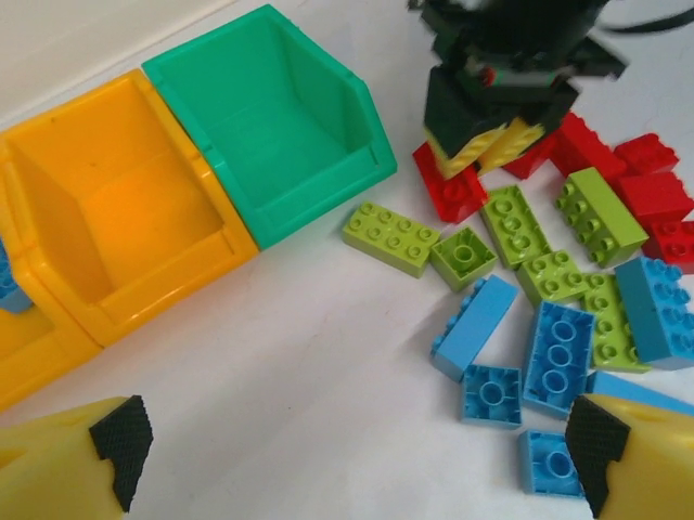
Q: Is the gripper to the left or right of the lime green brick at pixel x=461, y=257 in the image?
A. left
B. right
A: A.
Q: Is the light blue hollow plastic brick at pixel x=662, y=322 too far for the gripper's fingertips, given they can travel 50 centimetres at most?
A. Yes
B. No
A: B.
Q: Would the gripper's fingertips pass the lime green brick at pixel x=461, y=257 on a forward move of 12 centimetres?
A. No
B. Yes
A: A.
